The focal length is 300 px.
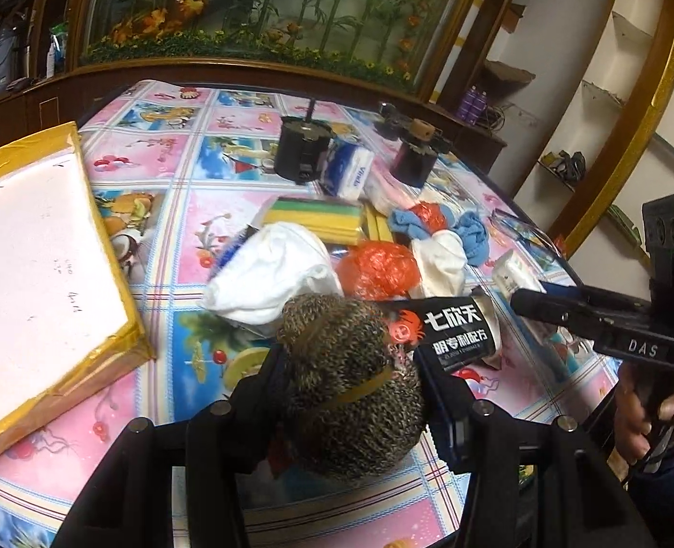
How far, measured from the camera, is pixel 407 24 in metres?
1.087

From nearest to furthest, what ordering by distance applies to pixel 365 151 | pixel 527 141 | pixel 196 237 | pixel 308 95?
1. pixel 196 237
2. pixel 365 151
3. pixel 308 95
4. pixel 527 141

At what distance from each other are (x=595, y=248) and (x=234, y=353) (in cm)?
156.3

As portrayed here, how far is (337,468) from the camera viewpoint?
84mm

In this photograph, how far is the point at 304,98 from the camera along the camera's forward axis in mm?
630

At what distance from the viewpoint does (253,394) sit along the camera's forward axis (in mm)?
83

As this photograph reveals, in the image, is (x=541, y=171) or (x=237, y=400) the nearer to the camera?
(x=237, y=400)

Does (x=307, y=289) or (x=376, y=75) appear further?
(x=376, y=75)

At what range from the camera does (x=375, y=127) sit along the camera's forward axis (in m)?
0.561

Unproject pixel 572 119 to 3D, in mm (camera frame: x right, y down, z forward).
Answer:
(1129, -751, 936)

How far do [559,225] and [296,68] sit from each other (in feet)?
4.737

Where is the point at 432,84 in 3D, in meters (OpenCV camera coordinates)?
(0.507, -1.033, 1.308)

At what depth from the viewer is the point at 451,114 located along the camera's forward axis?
1.430 m

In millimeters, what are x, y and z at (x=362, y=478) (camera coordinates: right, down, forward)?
(8, 71, 85)

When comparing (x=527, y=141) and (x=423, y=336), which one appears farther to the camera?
(x=527, y=141)

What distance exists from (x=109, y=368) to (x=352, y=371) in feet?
0.418

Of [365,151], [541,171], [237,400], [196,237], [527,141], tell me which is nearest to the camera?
[237,400]

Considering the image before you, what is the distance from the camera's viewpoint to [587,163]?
38.86 inches

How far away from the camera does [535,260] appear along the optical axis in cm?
38.0

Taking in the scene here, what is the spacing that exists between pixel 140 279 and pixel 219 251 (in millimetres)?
68

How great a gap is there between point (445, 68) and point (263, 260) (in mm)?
1789

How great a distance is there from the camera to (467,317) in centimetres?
18.6

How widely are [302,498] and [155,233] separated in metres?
0.219
